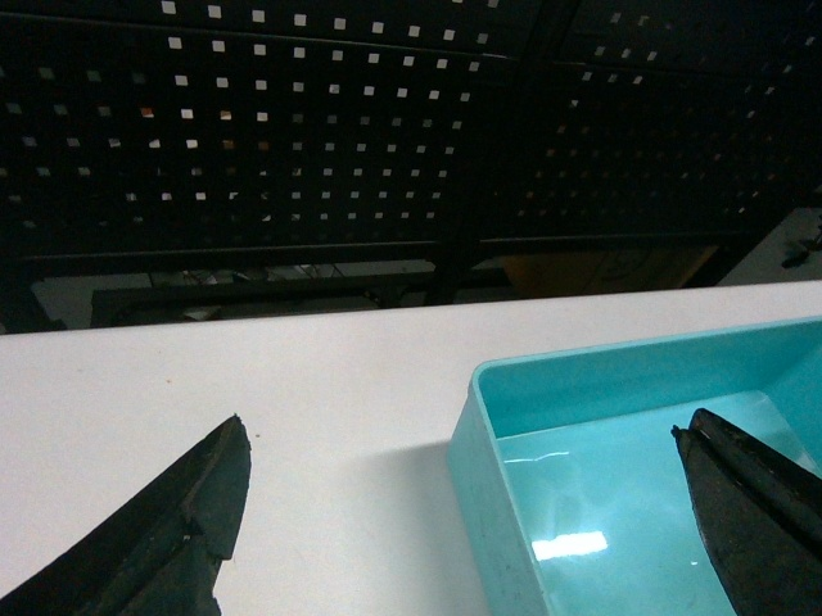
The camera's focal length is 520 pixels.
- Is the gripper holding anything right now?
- No, the gripper's fingers are open with nothing between them.
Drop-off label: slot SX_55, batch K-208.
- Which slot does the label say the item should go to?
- Slot SX_55
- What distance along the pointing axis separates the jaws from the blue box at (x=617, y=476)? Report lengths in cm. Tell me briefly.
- Something like 18.2 cm.
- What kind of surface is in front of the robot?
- It is a plain, pale white tabletop with a dark perforated metal panel behind it.
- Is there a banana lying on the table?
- No, there is no banana on the table.
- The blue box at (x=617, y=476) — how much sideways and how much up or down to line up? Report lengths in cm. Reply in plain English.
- 12.9 cm to the right and 21.2 cm down to line up with the blue box at (x=617, y=476).
